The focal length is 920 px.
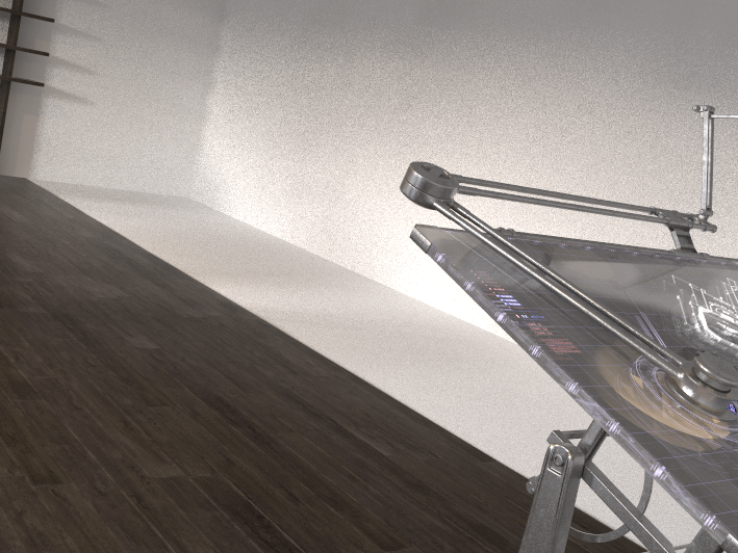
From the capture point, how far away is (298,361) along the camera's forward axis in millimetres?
4033

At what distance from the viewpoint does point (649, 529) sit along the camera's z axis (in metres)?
1.65

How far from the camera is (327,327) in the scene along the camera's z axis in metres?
4.76

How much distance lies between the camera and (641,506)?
66.3 inches

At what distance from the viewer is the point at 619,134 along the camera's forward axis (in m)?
4.87

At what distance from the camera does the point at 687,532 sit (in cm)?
308

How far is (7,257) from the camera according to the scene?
4.76 meters

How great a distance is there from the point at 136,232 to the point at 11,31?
7.43 ft

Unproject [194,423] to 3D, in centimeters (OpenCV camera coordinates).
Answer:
(-58, 49, 305)

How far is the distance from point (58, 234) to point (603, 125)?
3.29 m

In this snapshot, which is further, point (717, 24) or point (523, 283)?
point (717, 24)

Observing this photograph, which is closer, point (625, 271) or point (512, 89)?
point (625, 271)

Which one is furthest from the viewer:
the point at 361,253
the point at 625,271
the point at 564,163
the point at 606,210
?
the point at 361,253

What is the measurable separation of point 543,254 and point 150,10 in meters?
6.73

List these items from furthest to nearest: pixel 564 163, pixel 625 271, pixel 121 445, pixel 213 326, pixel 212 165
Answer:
pixel 212 165, pixel 564 163, pixel 213 326, pixel 121 445, pixel 625 271

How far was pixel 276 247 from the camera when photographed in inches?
271

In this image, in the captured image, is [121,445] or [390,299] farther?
[390,299]

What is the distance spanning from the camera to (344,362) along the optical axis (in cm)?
420

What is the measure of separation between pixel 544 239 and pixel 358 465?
1.20m

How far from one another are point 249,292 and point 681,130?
7.99ft

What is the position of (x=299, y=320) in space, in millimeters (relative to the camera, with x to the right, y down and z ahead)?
(-363, 228, 4786)

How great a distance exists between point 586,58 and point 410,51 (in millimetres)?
1516

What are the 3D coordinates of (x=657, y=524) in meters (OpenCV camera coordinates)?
(0.94, 0.81, 3.09)
